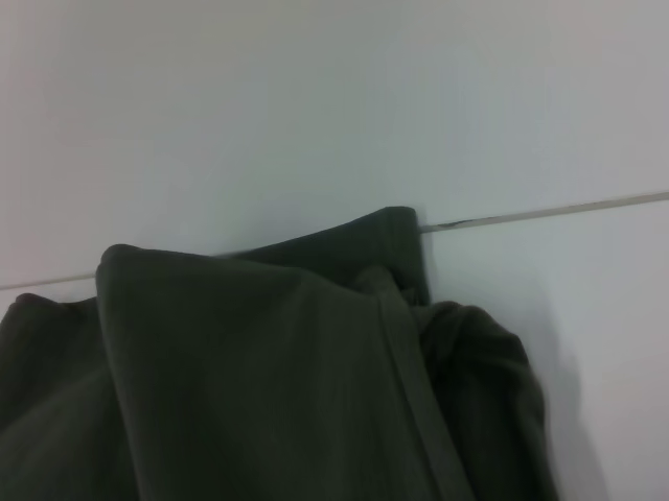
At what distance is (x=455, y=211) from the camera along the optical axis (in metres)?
0.308

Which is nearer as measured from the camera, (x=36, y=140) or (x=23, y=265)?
(x=23, y=265)

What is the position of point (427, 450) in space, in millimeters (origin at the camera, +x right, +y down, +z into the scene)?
(29, 68, 217)

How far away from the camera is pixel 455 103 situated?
348mm

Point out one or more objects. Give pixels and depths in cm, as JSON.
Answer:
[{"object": "shirt", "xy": [262, 387], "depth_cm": 25.0}]

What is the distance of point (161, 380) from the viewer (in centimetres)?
24.2

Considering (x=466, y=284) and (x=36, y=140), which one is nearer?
(x=466, y=284)

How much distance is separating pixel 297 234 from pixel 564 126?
0.145 metres

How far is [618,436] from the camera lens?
22.7 centimetres

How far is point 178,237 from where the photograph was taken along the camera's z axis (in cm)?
37.0

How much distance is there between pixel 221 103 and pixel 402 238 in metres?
0.191

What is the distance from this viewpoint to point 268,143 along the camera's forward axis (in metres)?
0.388

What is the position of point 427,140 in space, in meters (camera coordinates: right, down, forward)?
(0.046, -0.061, 0.341)

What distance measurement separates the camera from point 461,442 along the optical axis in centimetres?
23.5

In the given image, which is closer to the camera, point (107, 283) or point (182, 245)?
point (107, 283)

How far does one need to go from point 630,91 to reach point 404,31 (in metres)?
0.148

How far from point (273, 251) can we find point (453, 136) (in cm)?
11.3

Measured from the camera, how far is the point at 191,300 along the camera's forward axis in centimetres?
26.6
